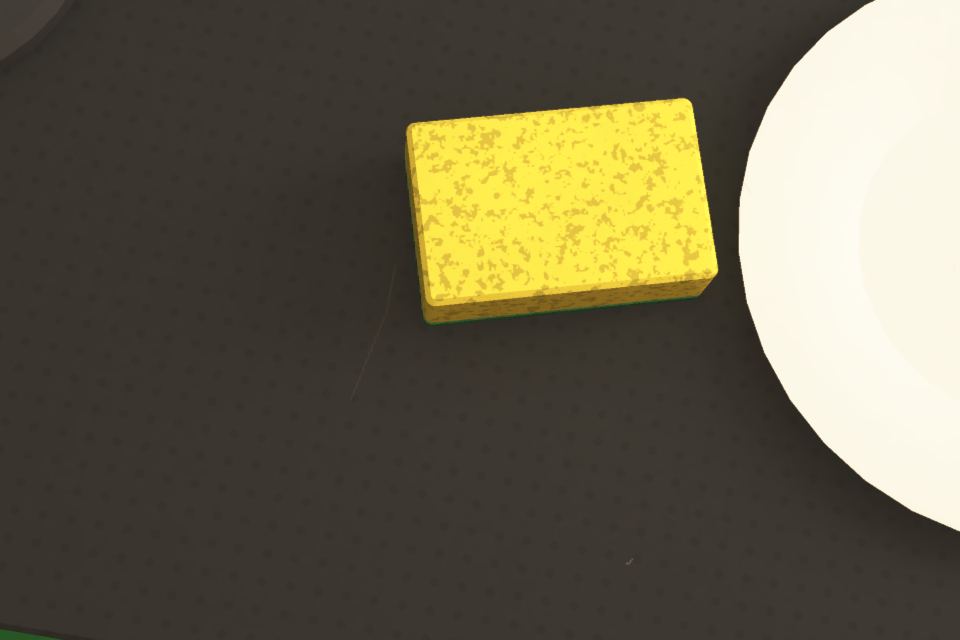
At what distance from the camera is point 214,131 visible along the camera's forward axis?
654mm

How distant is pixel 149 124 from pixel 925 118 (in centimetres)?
31.4

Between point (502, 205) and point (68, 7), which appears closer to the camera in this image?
point (502, 205)

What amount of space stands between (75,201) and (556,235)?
0.623 ft

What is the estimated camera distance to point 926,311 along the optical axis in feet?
2.141

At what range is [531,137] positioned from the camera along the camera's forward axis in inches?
24.54

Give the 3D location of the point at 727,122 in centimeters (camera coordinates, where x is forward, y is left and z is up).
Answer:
(67.0, -10.1, 8.0)

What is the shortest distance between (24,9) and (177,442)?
180 millimetres

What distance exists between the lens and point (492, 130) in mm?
623

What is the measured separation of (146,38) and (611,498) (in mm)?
261

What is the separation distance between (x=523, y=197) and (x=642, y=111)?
58mm

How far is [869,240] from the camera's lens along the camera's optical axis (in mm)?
658

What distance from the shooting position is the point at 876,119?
0.666 meters

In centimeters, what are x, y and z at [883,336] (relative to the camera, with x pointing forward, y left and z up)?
(64.9, -15.9, -0.7)

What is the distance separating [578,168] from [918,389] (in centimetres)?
16.0

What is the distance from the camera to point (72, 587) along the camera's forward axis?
61.0cm

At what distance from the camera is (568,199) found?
2.029 feet

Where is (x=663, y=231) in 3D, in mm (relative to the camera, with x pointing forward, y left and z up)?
(618, -69, 33)

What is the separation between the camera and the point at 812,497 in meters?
0.637
